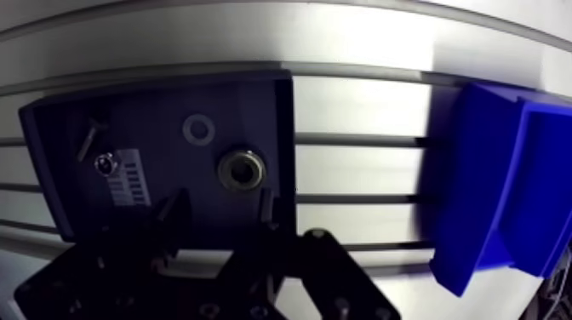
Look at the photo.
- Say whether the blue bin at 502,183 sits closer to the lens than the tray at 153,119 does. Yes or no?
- Yes
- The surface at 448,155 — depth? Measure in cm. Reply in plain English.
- Along the camera's viewing axis, the surface at 448,155 is 23.3 centimeters out.
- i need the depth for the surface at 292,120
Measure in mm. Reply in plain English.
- The surface at 292,120 is at a depth of 195 millimeters.
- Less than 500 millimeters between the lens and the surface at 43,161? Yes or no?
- Yes
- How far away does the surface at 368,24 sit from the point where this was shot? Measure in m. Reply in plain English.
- In camera coordinates, the surface at 368,24 has a depth of 0.194 meters.
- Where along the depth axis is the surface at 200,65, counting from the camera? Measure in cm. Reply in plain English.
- Seen from the camera, the surface at 200,65 lies at a depth of 20.9 centimeters.
